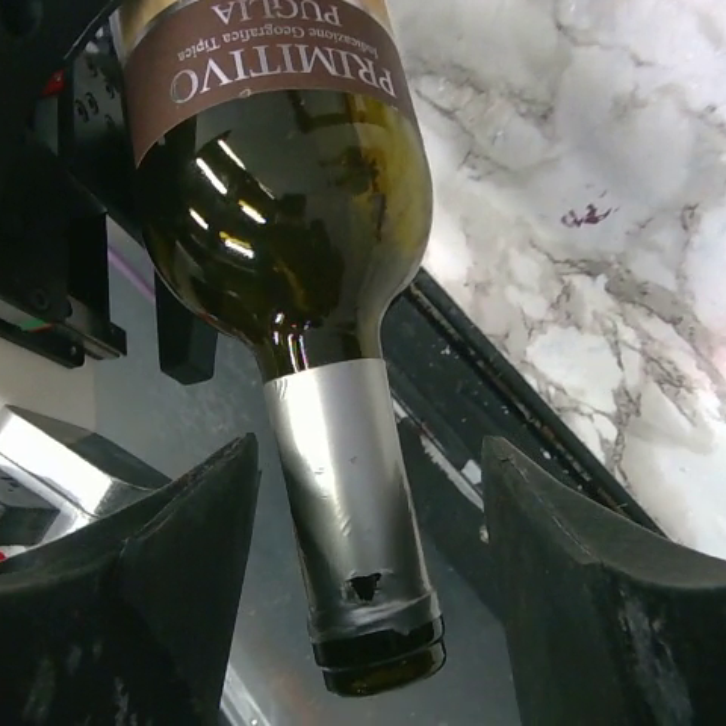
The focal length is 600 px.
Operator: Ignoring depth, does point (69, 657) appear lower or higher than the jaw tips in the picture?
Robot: lower
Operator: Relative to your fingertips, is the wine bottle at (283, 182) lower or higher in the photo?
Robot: higher
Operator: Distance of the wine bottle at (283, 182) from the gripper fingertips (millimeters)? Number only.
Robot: 66
